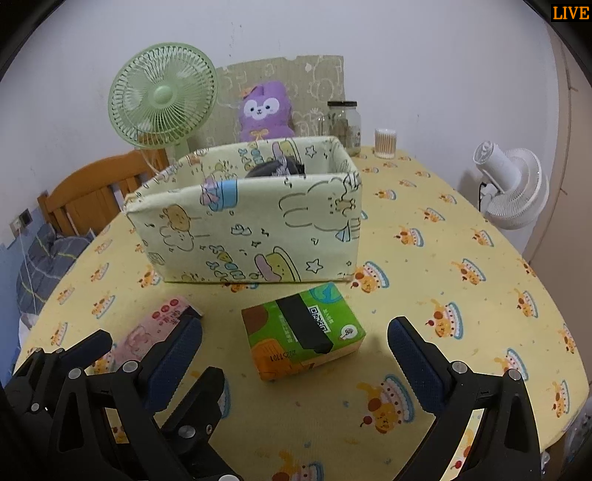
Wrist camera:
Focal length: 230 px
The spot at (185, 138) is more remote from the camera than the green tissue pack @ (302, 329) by 23.4 cm.
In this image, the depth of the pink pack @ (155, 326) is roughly 16.1 cm.
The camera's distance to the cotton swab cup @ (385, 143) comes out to 47.8 cm.
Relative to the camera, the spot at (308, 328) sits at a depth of 14.0 cm.
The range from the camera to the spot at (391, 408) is 10.9 cm.
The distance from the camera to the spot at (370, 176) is 39.4 cm.
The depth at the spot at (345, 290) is 19.2 cm.
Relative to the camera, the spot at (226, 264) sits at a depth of 18.7 cm.
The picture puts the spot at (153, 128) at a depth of 30.9 cm.
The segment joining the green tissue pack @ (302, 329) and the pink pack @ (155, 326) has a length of 12.5 cm.
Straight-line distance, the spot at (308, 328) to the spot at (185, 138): 42.5 cm.
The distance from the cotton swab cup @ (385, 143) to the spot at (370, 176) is 17.1 cm.
